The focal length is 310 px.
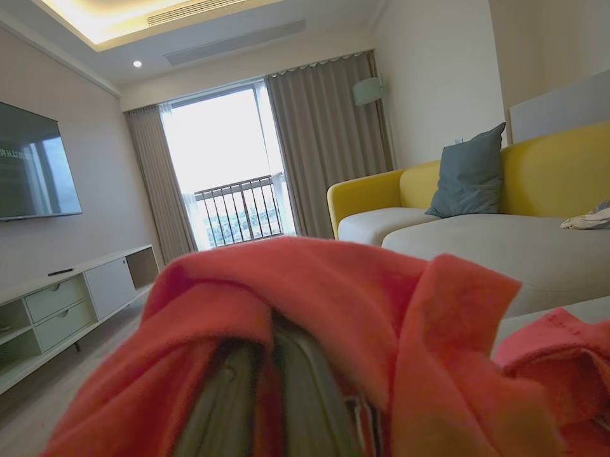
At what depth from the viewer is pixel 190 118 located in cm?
348.1

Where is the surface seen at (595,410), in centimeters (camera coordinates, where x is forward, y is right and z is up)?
(27.0, 23.4, -14.8)

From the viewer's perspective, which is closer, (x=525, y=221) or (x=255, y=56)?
(x=525, y=221)

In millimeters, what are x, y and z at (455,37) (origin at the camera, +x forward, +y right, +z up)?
(2113, 962, 1229)

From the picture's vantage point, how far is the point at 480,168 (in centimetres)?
158.8

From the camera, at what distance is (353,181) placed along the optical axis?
9.204ft

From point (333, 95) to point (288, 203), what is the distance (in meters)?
1.268

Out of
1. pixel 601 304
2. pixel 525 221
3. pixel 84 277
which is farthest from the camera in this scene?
pixel 84 277

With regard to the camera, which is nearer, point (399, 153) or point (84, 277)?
point (84, 277)

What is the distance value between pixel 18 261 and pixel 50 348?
0.602 metres

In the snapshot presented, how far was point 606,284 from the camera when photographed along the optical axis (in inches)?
27.48

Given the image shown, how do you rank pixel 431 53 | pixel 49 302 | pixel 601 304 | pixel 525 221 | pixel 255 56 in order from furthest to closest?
pixel 255 56
pixel 431 53
pixel 49 302
pixel 525 221
pixel 601 304

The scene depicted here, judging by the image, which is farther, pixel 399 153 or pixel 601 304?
pixel 399 153

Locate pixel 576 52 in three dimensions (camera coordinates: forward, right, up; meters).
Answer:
(1.621, 1.315, 0.858)

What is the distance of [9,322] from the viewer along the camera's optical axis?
1236 millimetres

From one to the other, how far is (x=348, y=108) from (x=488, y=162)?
86.21 inches

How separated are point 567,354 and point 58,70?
3.240m

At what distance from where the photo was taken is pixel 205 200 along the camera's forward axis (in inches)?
141.76

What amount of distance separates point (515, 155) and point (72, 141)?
287.7 centimetres

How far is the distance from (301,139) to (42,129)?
2362 millimetres

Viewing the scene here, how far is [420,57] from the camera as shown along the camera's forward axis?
2.560 metres

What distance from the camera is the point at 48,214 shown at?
1757 mm

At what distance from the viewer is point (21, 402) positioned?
1.267 m
